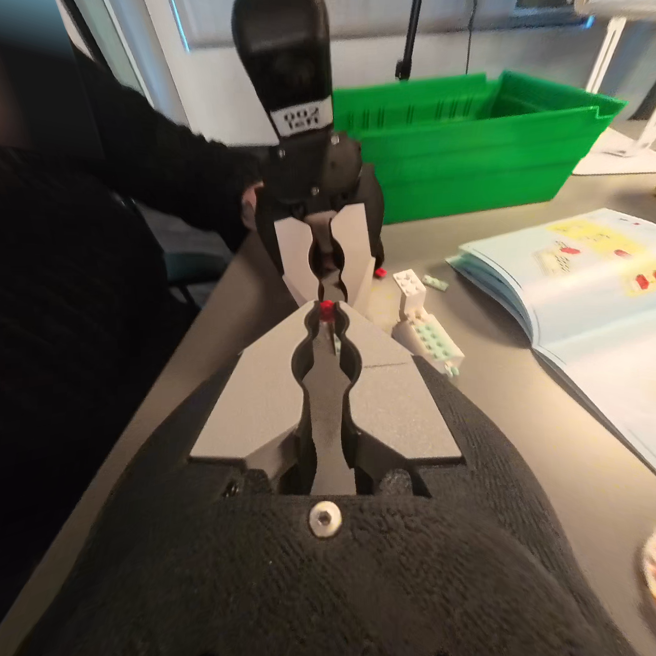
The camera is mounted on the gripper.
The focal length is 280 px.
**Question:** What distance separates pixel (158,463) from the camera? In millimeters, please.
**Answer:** about 63 millimeters

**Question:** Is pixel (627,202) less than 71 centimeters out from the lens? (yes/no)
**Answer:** yes

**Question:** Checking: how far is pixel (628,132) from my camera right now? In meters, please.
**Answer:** about 0.496 meters

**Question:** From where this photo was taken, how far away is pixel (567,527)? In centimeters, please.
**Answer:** about 14.4 centimeters

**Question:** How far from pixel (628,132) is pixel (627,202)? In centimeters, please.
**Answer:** about 29.3 centimeters

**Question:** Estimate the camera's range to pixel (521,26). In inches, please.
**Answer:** about 74.7 inches

